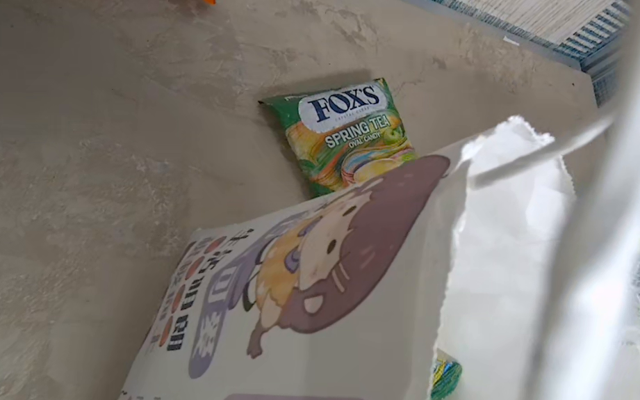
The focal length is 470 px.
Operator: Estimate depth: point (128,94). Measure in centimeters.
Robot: 39.9 cm
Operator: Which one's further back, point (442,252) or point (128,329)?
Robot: point (128,329)
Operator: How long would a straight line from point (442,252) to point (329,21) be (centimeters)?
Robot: 45.9 cm
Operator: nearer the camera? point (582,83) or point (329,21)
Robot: point (329,21)
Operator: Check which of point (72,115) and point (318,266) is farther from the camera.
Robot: point (72,115)
